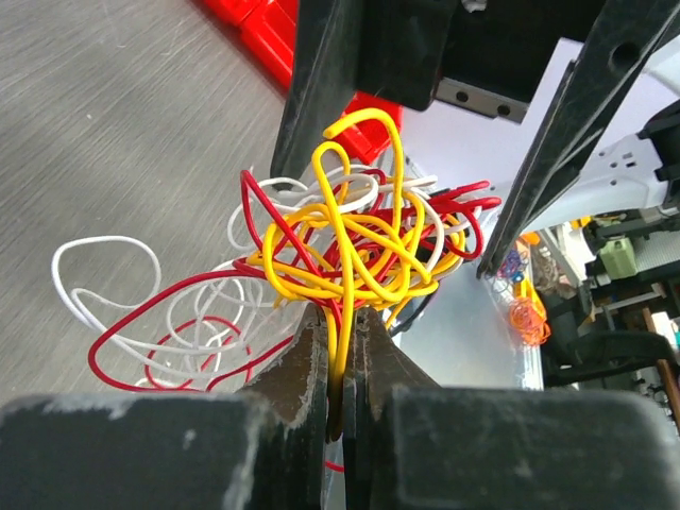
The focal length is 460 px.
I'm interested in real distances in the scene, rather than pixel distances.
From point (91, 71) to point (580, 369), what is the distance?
2.81 m

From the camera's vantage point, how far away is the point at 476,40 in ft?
0.63

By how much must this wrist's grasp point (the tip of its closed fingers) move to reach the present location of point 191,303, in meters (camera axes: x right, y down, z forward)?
(-0.125, 0.022, 0.240)

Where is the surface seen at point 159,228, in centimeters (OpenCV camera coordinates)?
(-15.2, -2.2, 39.2)

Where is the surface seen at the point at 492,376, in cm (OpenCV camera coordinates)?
(26.0, 20.7, 77.3)

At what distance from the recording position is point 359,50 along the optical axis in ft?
0.67

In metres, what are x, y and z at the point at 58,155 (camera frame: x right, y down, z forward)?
(-0.212, -0.075, 0.349)

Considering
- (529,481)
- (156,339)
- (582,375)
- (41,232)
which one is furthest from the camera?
(582,375)

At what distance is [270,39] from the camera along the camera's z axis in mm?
553

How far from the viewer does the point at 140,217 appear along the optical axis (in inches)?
15.09

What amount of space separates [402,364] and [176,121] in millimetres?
425

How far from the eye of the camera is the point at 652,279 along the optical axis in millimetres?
4458

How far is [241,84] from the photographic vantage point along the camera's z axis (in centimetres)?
54.9

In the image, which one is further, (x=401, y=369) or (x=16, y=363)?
(x=16, y=363)

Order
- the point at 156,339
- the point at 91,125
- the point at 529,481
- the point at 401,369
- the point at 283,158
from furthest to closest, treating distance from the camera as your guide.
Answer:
the point at 91,125
the point at 156,339
the point at 283,158
the point at 401,369
the point at 529,481

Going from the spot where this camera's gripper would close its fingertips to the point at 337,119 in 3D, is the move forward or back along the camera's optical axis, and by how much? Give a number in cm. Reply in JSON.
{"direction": "forward", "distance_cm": 5.8}

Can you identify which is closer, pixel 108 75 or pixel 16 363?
pixel 16 363

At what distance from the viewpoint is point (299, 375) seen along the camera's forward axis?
8.7cm

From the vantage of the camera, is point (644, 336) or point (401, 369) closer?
point (401, 369)

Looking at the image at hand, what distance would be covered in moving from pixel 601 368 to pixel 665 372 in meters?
0.31

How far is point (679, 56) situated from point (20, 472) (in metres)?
0.39

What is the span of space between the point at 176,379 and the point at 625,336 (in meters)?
2.61

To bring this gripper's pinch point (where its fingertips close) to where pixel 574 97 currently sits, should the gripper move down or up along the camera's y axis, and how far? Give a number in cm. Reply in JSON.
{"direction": "up", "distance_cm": 7.0}

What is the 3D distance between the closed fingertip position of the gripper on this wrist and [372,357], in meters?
0.05

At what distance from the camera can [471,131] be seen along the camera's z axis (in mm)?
768

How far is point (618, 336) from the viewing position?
238.6 centimetres

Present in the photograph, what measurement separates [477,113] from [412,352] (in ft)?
1.46
